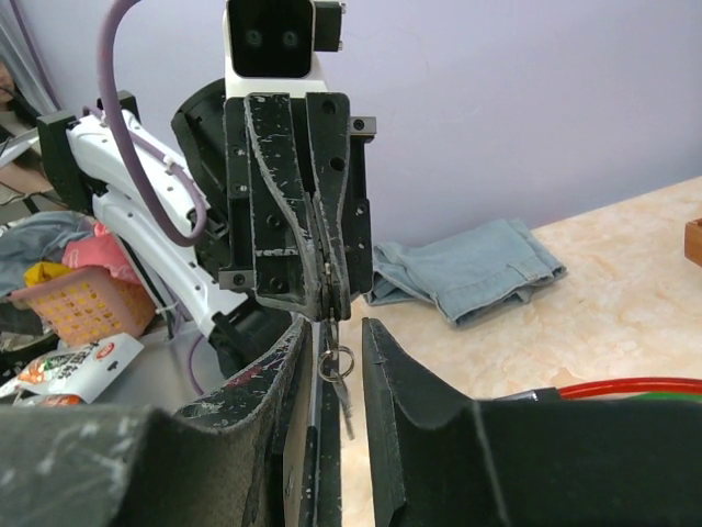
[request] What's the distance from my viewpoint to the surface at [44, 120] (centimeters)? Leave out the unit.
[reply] 41.5
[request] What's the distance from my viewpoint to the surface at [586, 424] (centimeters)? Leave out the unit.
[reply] 3.3
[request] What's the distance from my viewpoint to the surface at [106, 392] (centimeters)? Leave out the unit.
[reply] 71.0
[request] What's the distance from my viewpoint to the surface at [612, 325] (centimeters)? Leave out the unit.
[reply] 47.4
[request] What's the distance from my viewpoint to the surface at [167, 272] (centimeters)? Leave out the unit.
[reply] 47.4
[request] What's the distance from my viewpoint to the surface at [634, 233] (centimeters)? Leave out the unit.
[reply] 60.5
